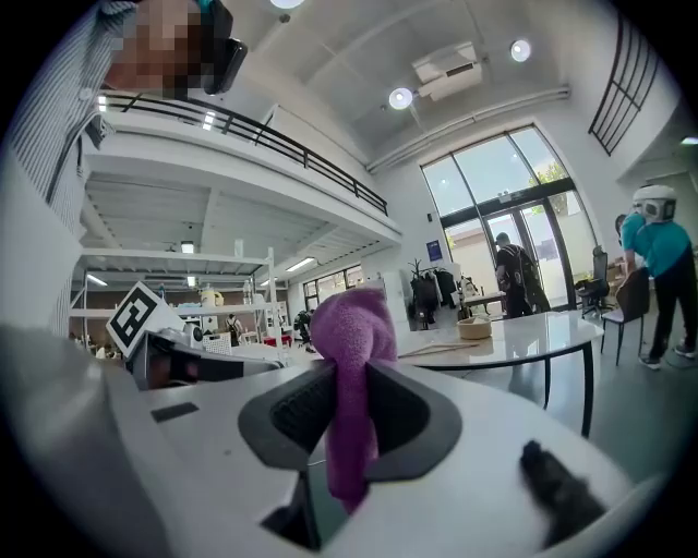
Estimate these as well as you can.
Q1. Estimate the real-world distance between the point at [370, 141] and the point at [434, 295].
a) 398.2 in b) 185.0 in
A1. b

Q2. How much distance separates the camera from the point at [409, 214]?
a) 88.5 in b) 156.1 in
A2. b

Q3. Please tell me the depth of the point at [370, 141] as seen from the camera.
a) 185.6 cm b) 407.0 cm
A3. b

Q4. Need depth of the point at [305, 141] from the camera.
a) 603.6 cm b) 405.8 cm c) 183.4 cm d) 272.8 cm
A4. d

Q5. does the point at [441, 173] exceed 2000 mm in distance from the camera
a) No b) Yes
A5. b

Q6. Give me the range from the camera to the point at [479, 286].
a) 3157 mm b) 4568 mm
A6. a

